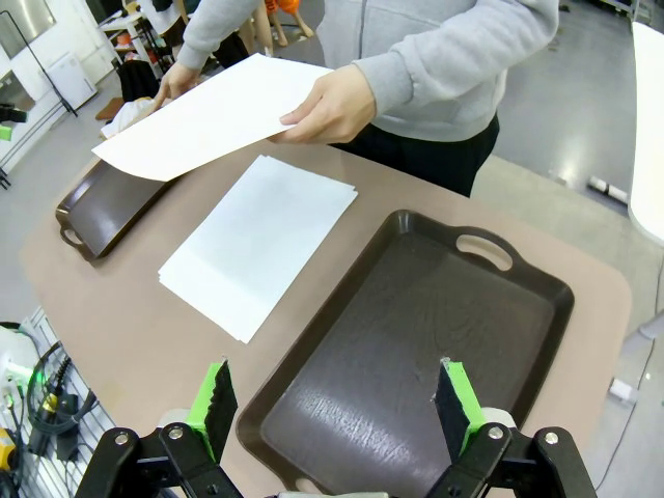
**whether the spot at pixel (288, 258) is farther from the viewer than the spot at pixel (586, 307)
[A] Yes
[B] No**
A

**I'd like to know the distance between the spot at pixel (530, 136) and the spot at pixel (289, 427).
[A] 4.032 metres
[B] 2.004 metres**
B

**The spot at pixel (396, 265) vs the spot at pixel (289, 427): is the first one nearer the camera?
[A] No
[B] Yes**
A

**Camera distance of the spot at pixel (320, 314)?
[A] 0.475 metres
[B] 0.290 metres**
A

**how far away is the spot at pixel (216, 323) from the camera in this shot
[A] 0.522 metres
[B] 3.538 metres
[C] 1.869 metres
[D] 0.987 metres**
A

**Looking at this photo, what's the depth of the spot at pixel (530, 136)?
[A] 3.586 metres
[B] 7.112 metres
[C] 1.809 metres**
C

